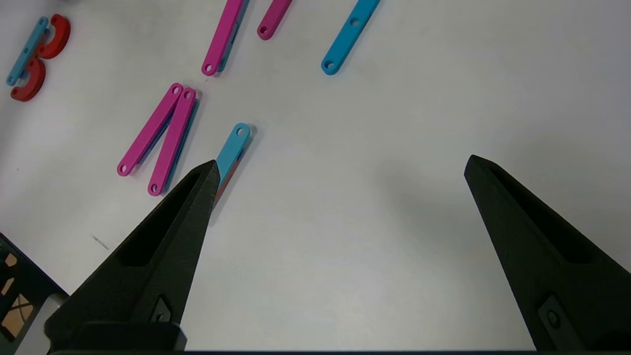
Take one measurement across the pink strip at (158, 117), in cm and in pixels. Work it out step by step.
True size ≈ 12.9 cm
Edges: (120, 175), (181, 85)
Size in the image = √((181 - 120)² + (175 - 85)²) = 109 px
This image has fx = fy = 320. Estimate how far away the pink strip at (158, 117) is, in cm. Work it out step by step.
Depth = focal length × true size / size in the image = 320 × 12.9 / 109 = 37.9 cm
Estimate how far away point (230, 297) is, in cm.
31.2
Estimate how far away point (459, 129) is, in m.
0.276
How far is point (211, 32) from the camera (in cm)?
39.0
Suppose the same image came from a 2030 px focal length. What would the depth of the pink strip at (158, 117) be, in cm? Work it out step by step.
Depth = focal length × true size / size in the image = 2030 × 12.9 / 109 = 240.2 cm
